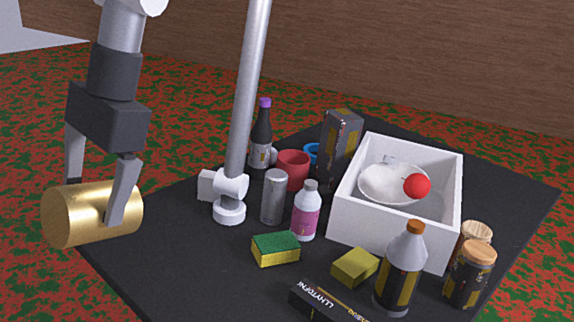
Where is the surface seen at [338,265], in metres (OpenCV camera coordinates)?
(0.104, 0.215, 0.927)

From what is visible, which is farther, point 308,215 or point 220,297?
point 308,215

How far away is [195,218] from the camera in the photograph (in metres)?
1.04

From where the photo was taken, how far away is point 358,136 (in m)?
1.19

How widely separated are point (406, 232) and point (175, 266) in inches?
18.04

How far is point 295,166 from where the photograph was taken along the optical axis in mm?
1164

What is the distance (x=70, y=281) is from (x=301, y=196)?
144.1cm

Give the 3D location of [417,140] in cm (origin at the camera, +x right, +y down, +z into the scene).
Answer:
(45.1, -7.1, 158.3)

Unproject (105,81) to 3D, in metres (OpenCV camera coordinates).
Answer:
(-0.197, -0.086, 0.464)

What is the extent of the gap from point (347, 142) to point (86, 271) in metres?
1.45

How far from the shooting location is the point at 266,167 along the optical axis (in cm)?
121.4

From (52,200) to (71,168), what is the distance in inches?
2.48

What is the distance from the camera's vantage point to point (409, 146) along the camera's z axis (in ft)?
4.17

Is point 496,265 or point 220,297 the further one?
point 496,265

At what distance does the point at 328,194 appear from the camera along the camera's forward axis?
1.15 m

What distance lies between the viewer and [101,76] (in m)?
0.46

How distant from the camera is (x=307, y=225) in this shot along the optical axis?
1003 millimetres

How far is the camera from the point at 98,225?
0.51m

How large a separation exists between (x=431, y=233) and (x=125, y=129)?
0.70m

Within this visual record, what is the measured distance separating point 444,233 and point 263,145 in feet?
1.59
